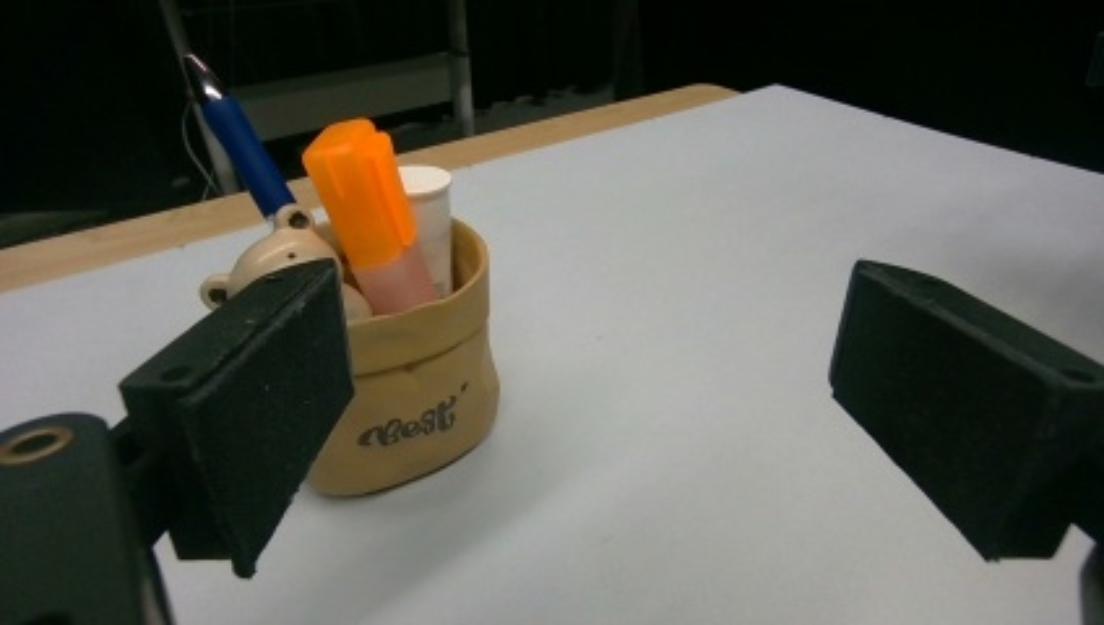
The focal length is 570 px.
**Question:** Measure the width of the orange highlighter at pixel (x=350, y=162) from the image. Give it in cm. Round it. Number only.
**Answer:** 2

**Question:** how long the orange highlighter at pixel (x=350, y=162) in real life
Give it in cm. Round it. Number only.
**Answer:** 6

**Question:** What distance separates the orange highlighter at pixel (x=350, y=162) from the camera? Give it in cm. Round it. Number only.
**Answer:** 15

